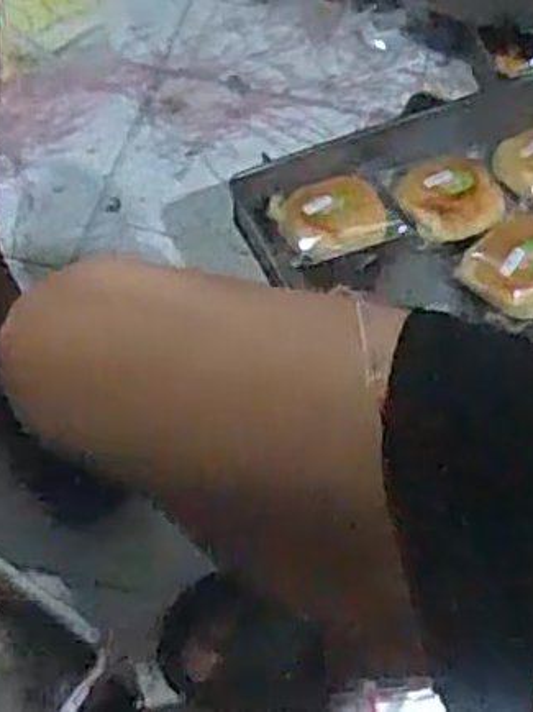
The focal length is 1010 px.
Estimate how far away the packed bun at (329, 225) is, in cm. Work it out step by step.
Endpoints: (267, 205), (406, 228)
True span ≈ 13.2 cm
Span in the image = sqrt((406 - 267)^2 + (228 - 205)^2) = 141 px
Depth = focal length * true span / span in the image = 1010 * 13.2 / 141 = 94.6 cm
